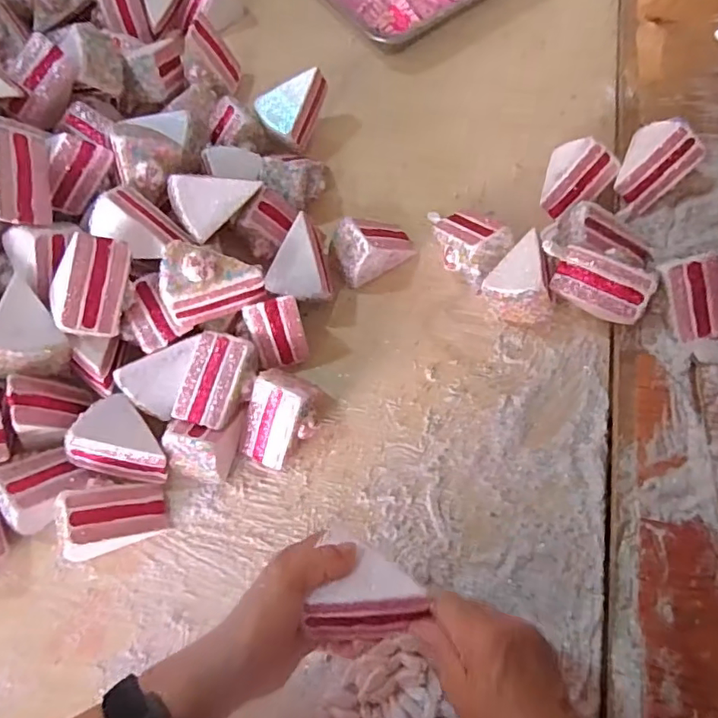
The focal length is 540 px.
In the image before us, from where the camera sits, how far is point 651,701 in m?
0.45

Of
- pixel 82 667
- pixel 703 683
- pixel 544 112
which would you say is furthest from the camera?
pixel 544 112

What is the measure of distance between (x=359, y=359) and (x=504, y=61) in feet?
1.64

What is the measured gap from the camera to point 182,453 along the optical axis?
509 millimetres

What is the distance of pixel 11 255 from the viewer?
558 mm

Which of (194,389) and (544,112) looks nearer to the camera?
(194,389)

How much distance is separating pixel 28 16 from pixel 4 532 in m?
0.67

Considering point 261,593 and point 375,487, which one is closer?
point 261,593

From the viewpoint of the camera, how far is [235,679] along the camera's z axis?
0.35 m

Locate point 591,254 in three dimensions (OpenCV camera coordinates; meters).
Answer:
(0.232, -0.105, 0.542)

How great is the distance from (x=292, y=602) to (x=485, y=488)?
248 millimetres

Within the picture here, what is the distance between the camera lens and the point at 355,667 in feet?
1.59

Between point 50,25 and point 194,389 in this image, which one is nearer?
point 194,389

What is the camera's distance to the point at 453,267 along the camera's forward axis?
59.9cm

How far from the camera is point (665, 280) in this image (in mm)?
539

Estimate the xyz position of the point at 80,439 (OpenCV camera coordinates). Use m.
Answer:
(-0.256, 0.074, 0.501)

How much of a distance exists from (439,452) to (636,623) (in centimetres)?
22.5

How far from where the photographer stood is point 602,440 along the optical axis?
548 mm

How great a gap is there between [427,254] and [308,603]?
40.9 centimetres

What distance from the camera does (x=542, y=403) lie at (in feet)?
1.86

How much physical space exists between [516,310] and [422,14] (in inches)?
18.75

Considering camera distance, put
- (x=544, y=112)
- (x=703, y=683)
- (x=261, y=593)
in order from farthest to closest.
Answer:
(x=544, y=112) > (x=703, y=683) > (x=261, y=593)

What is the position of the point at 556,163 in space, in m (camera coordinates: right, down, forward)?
(0.230, -0.227, 0.633)
